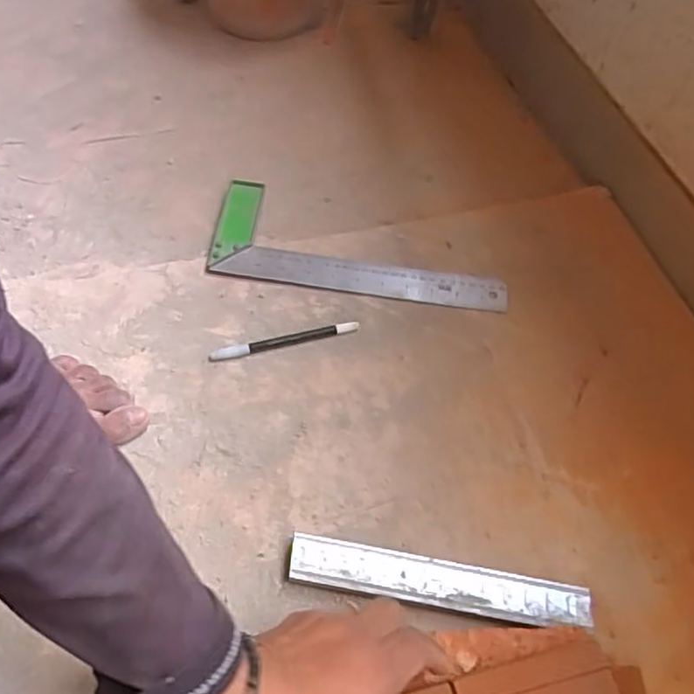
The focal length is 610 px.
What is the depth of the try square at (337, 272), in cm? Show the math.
Opposite edges: (210, 241), (505, 287)
Physical size ≈ 31.6 cm
Size in the image = √((505 − 210)² + (287 − 241)²) = 299 px
Depth = focal length × physical size ÷ size in the image = 610 × 31.6 ÷ 299 = 64.5 cm
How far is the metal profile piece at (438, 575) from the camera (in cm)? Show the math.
Opposite edges: (288, 556), (592, 612)
Physical size ≈ 23.7 cm
Size in the image = √((592 − 288)² + (612 − 556)²) = 309 px
Depth = focal length × physical size ÷ size in the image = 610 × 23.7 ÷ 309 = 46.8 cm
